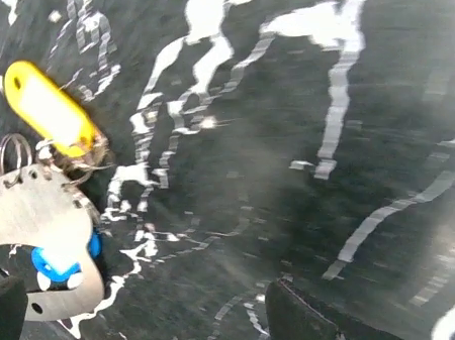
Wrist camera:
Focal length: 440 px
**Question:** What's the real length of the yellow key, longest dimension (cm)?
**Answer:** 4.9

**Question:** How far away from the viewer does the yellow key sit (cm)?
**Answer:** 18.0

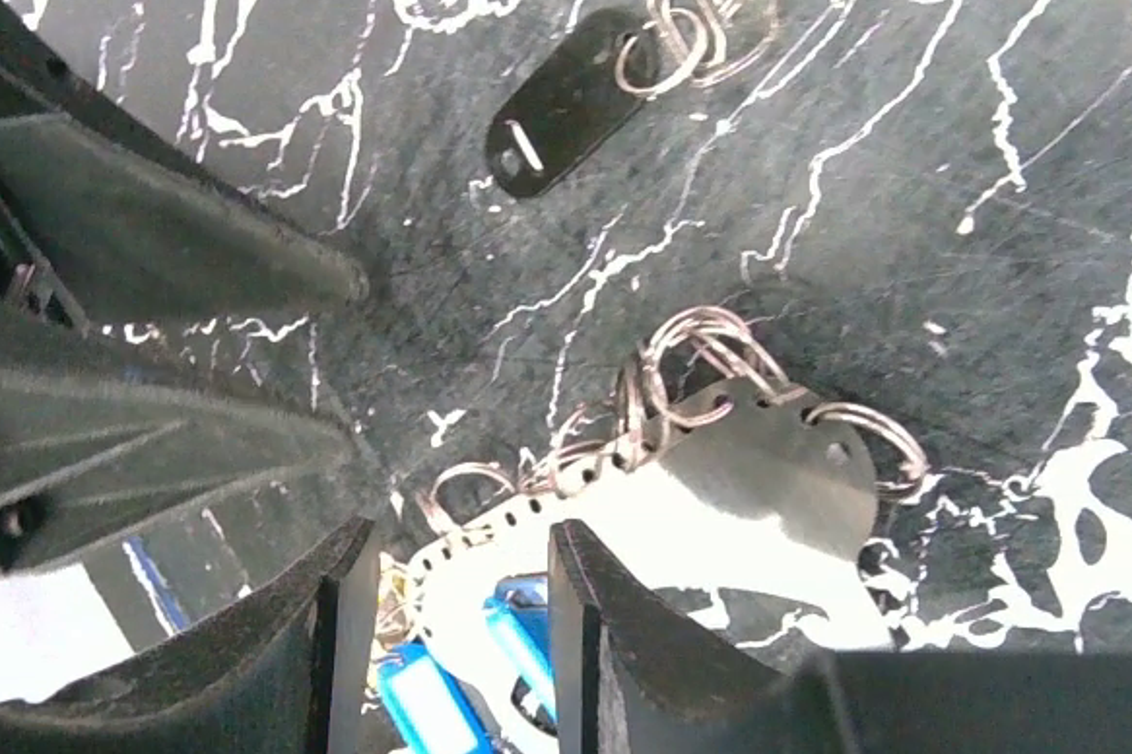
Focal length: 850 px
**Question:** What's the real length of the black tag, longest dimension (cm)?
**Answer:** 4.6

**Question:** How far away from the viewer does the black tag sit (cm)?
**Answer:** 17.9

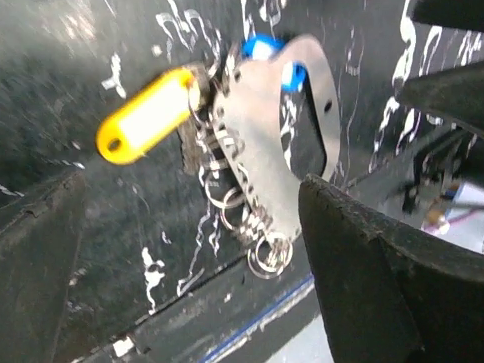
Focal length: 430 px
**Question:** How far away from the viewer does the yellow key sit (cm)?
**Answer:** 17.1

